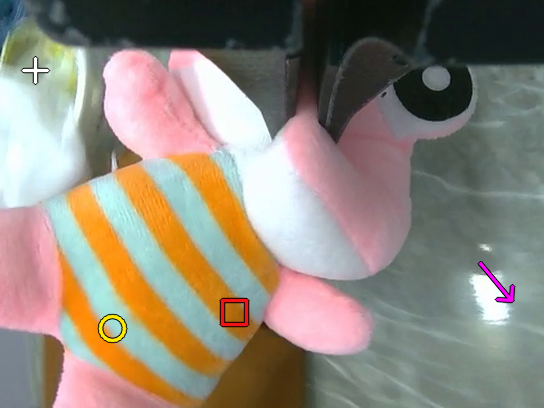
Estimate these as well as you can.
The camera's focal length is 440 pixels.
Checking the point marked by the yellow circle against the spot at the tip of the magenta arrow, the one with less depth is the point marked by the yellow circle.
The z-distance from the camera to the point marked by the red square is 13.7 cm.
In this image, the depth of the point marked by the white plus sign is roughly 43.0 cm.
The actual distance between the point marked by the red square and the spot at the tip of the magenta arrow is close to 20.4 cm.
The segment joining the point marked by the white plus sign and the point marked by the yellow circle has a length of 39.5 cm.
